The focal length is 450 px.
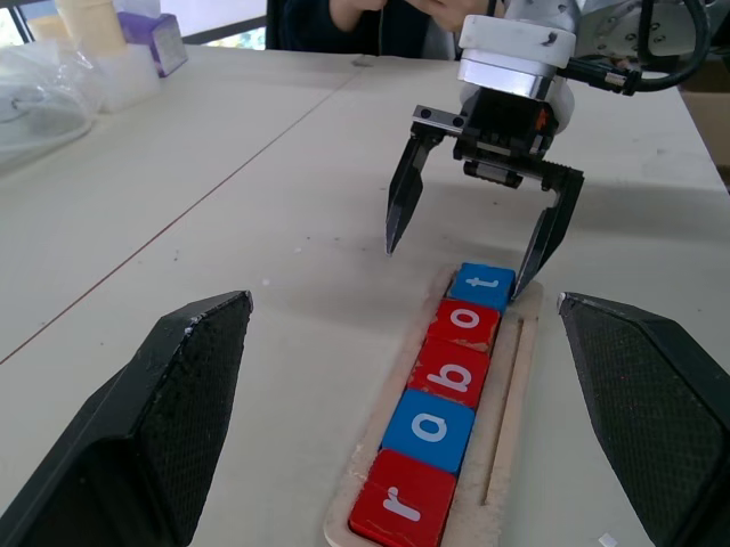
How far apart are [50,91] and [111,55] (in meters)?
0.10

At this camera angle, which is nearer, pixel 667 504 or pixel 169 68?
pixel 667 504

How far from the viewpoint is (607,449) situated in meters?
0.08

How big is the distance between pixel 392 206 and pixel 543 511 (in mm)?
167

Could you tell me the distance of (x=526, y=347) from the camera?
8.38 inches

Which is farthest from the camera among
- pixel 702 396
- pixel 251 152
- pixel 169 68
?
pixel 169 68

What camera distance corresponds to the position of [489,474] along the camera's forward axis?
0.540ft

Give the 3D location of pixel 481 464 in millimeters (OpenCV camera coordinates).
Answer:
(47, 72, 168)

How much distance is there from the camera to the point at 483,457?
0.17 metres

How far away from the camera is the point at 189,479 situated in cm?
6.9

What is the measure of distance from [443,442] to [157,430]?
13.7 cm

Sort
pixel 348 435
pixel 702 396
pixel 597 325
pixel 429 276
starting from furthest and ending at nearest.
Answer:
pixel 429 276
pixel 348 435
pixel 597 325
pixel 702 396

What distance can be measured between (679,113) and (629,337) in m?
0.50

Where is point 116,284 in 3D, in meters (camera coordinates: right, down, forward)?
(-0.141, 0.006, 0.261)

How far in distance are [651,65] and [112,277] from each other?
336 millimetres

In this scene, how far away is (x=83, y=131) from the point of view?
43.5 cm

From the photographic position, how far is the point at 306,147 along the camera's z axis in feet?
1.31

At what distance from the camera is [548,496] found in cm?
15.9

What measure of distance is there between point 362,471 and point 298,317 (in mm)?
91

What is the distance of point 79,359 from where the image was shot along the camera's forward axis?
0.718 ft

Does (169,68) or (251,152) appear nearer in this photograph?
(251,152)

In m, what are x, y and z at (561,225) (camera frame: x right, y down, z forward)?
(0.106, -0.026, 0.231)

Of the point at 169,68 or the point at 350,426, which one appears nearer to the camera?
the point at 350,426
